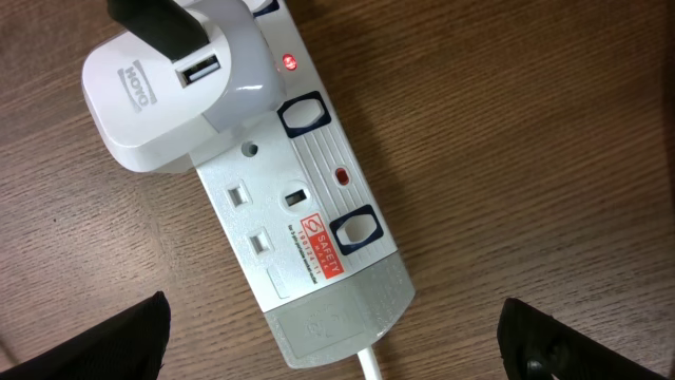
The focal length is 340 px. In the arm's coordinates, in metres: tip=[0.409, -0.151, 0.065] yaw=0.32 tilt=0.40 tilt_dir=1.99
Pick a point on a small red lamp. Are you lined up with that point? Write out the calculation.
Small red lamp: pixel (287, 61)
Where the gripper would land: (339, 267)
Gap right in the picture ≈ -0.023 m
Gap up in the picture ≈ 0.089 m
Picture right, in the arm's axes = (cos(yaw), sin(yaw)) = (cos(0.32), sin(0.32)) = (0.949, 0.315)
Picture up, in the arm's axes = (-sin(yaw), cos(yaw)) = (-0.315, 0.949)
Move = gap right · picture right + gap up · picture up = -0.023 · (0.949, 0.315) + 0.089 · (-0.315, 0.949) = (-0.050, 0.077) m
Target = tip + move = (0.409, -0.151) + (-0.050, 0.077) = (0.359, -0.074) m
Length of the move = √((-0.050)² + 0.077²) = 0.092 m
Lined up (within 0.02 m)? 0.092 ≥ 0.02, so no
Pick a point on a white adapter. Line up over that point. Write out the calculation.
White adapter: pixel (169, 95)
Where the gripper would land: (339, 267)
Gap right in the picture ≈ -0.055 m
Gap up in the picture ≈ 0.066 m
Picture right, in the arm's axes = (cos(yaw), sin(yaw)) = (cos(0.32), sin(0.32)) = (0.949, 0.315)
Picture up, in the arm's axes = (-sin(yaw), cos(yaw)) = (-0.315, 0.949)
Move = gap right · picture right + gap up · picture up = -0.055 · (0.949, 0.315) + 0.066 · (-0.315, 0.949) = (-0.073, 0.045) m
Target = tip + move = (0.409, -0.151) + (-0.073, 0.045) = (0.336, -0.106) m
Length of the move = √((-0.073)² + 0.045²) = 0.086 m
Lined up before moving (within 0.02 m)? 0.086 ≥ 0.02, so no
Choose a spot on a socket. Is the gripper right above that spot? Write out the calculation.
Socket: pixel (306, 211)
Where the gripper would land: (339, 267)
Gap right in the picture ≈ -0.014 m
Gap up in the picture ≈ 0.025 m
Picture right, in the arm's axes = (cos(yaw), sin(yaw)) = (cos(0.32), sin(0.32)) = (0.949, 0.315)
Picture up, in the arm's axes = (-sin(yaw), cos(yaw)) = (-0.315, 0.949)
Move = gap right · picture right + gap up · picture up = -0.014 · (0.949, 0.315) + 0.025 · (-0.315, 0.949) = (-0.021, 0.019) m
Target = tip + move = (0.409, -0.151) + (-0.021, 0.019) = (0.388, -0.132) m
Length of the move = √((-0.021)² + 0.019²) = 0.028 m
Lined up (within 0.02 m)? 0.028 ≥ 0.02, so no
